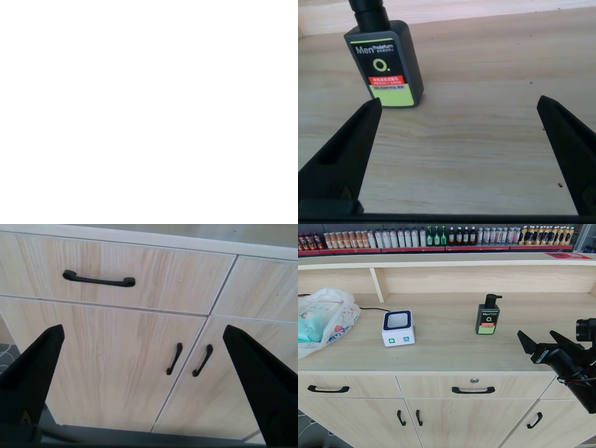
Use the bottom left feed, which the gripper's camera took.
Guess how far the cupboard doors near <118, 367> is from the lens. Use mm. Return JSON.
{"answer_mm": 593}
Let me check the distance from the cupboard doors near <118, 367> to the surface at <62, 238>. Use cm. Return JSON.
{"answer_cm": 36.9}
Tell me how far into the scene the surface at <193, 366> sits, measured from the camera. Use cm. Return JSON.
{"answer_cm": 58.0}
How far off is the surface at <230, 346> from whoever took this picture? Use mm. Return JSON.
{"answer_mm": 127}
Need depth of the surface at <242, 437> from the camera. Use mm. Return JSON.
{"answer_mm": 1003}
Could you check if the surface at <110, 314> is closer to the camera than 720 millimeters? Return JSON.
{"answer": true}
